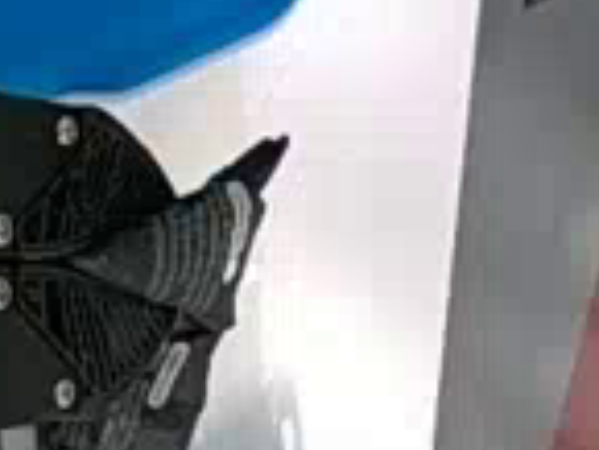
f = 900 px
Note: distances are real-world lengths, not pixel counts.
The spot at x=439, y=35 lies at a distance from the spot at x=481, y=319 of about 225.1 centimetres.
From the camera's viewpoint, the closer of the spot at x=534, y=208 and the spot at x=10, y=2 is the spot at x=10, y=2.
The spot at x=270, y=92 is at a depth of 41.5 centimetres.
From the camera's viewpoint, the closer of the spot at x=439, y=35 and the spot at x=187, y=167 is the spot at x=187, y=167.
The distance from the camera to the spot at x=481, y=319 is 264.2 centimetres.
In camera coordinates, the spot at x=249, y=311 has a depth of 48.9 centimetres.
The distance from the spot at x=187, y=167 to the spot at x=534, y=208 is 220.9 centimetres.
